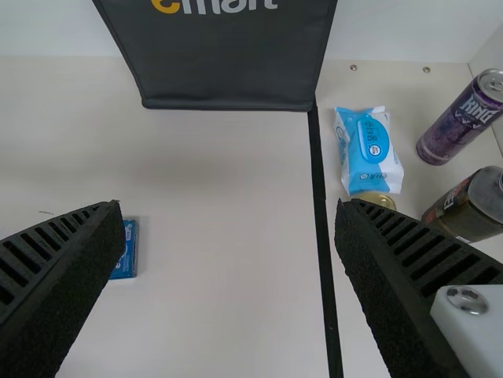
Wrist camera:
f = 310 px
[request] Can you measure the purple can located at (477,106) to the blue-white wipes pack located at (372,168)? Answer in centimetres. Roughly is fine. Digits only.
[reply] 14
